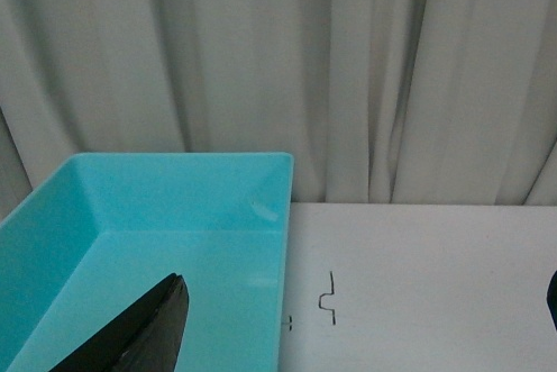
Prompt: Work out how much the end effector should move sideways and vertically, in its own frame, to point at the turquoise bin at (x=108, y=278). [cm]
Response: left by 22.7, down by 24.5

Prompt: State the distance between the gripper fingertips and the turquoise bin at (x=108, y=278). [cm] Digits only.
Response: 43.1

